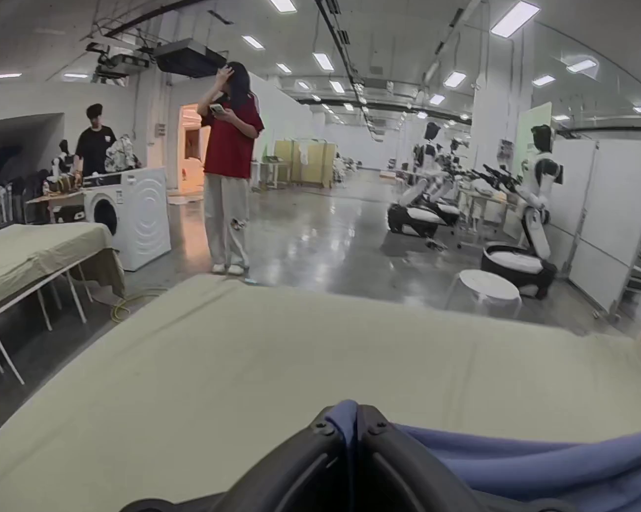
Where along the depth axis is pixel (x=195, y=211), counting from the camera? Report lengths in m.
It's 4.471 meters away.
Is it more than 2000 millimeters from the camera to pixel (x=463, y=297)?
no
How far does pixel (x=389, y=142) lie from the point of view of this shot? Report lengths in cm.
It's 690.3 centimeters away.
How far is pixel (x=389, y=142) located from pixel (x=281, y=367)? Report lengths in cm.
~735.6 centimeters
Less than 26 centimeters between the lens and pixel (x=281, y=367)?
no
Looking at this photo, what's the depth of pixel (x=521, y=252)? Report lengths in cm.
I'd estimate 213.1 centimeters.
